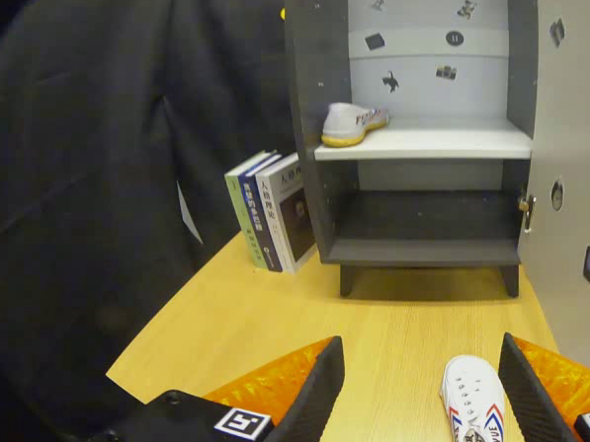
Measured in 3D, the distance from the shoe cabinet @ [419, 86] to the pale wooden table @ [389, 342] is 22.8 inches.
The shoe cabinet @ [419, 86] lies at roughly 23.4 inches from the camera.
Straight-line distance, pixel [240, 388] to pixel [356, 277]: 22.1 inches.
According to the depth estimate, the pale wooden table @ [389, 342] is 18.6 inches from the camera.
